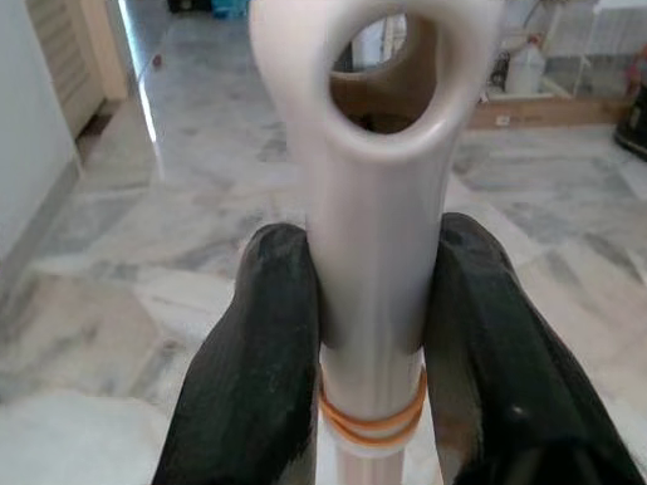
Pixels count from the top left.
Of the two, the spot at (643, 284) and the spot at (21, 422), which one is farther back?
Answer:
the spot at (643, 284)
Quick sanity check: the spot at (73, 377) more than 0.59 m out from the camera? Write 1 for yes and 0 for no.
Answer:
1
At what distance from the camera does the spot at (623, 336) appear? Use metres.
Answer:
1.063 m
